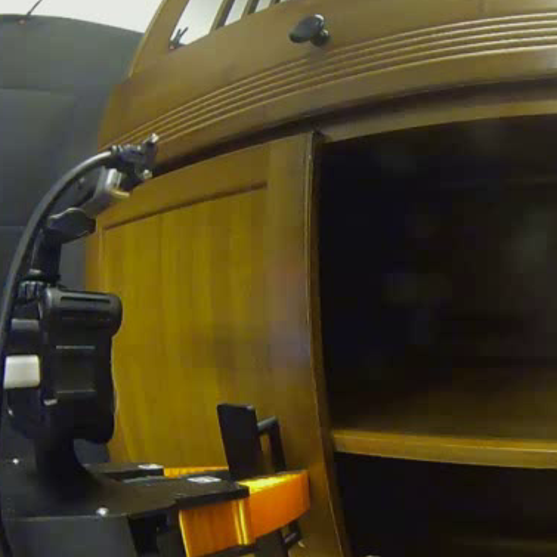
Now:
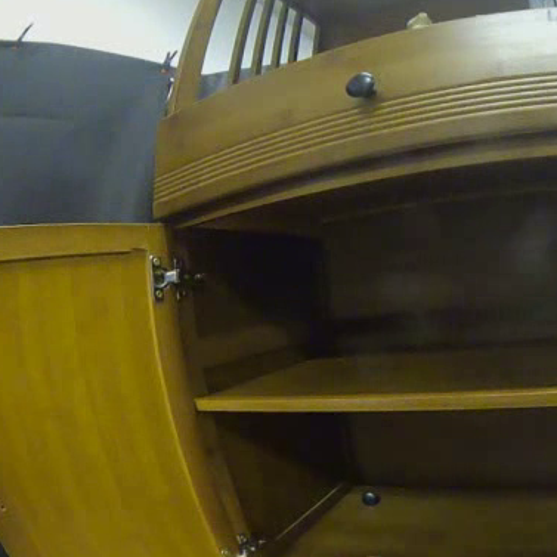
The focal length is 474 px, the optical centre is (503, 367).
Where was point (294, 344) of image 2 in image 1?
hidden
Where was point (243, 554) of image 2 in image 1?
out of view
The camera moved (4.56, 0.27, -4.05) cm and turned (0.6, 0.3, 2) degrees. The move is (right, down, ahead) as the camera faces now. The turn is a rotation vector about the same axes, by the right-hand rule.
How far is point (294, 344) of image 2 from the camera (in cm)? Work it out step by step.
Match in image 1: hidden, so can't triangulate
Depth ≈ 71.8 cm
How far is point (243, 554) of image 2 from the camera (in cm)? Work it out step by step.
Match in image 1: out of view, so can't triangulate
Depth ≈ 53.0 cm
